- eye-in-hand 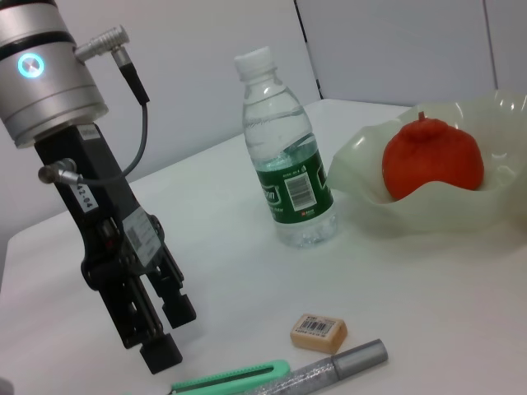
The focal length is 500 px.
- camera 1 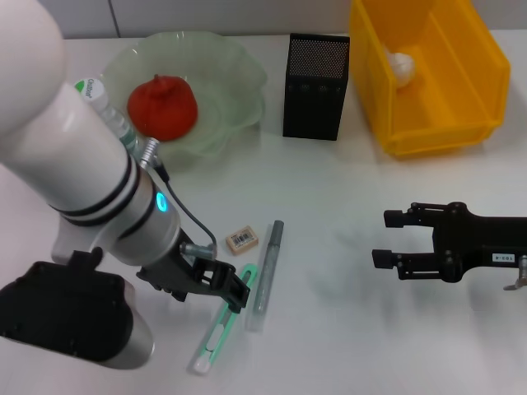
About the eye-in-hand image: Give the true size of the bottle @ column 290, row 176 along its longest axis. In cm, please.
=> 17.5 cm.
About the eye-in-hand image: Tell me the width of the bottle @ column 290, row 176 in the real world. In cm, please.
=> 5.8 cm.
